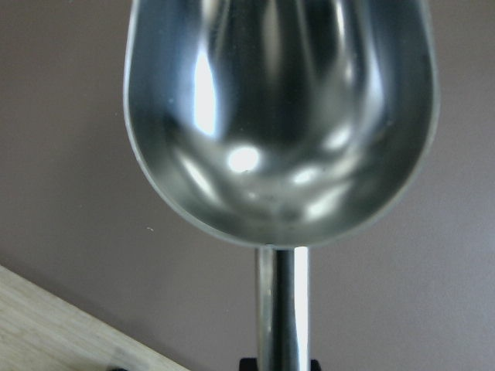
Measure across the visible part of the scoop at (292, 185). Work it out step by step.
Physical size ≈ 9.0 cm
Edge pixels: (152, 185), (405, 185)
Apparent size = 405 - 152 = 253 px
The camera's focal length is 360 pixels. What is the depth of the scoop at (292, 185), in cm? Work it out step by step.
Distance from the camera = focal length · physical size / apparent size = 360 · 9.0 / 253 = 12.8 cm
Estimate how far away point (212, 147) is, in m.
0.122
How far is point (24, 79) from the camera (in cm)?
28.2
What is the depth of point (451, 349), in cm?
33.5
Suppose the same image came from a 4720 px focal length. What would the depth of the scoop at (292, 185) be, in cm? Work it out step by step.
Distance from the camera = focal length · physical size / apparent size = 4720 · 9.0 / 253 = 167.9 cm
